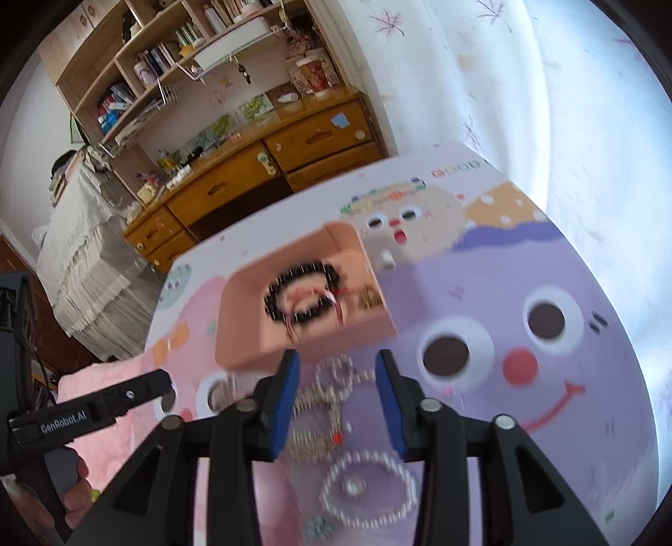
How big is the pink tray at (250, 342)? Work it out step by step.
Physical size ≈ 18.3 cm
Edge pixels: (216, 333), (374, 274)
Apparent size = √((374 - 216)² + (333 - 274)²) = 169 px
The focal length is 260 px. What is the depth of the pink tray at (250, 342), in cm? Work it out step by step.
Distance from the camera = focal length · physical size / apparent size = 260 · 18.3 / 169 = 28.2 cm
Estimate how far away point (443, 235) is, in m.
0.269
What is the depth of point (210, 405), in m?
0.256
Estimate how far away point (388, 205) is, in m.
0.337
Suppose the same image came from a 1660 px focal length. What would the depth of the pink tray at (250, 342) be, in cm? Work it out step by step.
Distance from the camera = focal length · physical size / apparent size = 1660 · 18.3 / 169 = 179.8 cm
